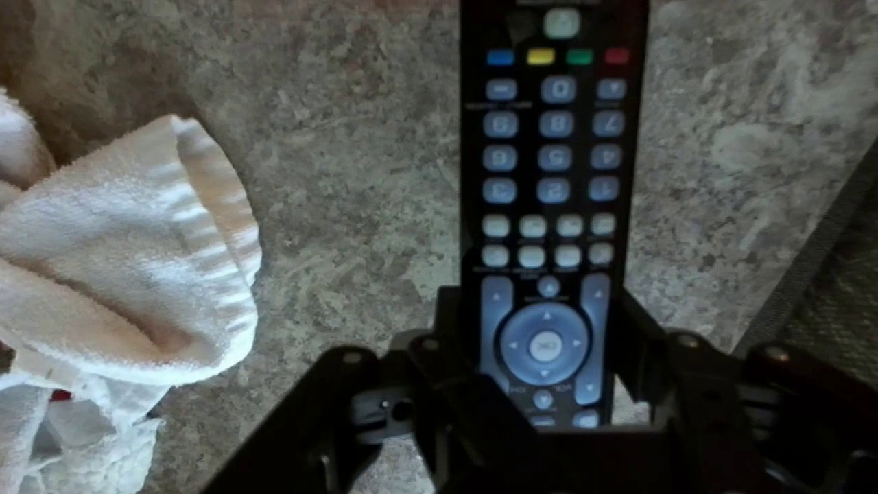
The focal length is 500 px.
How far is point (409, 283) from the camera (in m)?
0.24
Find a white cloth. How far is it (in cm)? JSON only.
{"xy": [132, 254], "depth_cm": 20.9}
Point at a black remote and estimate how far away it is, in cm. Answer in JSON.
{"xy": [550, 52], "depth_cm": 12.7}
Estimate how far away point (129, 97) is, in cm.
21.1
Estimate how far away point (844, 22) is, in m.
0.18
